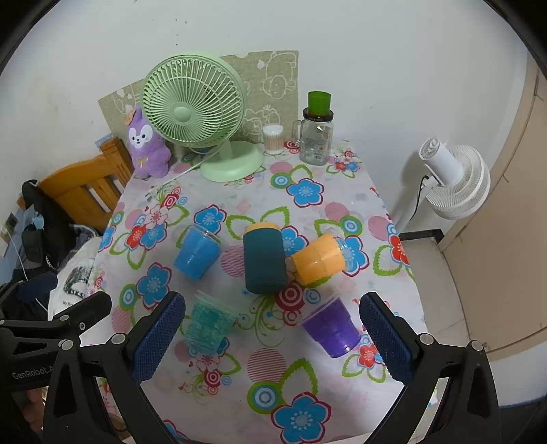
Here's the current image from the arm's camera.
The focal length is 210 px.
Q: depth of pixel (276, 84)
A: 45.7 centimeters
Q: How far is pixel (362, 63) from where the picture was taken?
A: 39.1 centimeters
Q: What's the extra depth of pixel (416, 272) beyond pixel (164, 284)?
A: 72.7 centimeters
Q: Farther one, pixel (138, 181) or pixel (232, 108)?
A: pixel (138, 181)
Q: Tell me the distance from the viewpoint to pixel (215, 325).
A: 25.6 centimeters
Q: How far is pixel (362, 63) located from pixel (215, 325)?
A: 68.2 centimeters
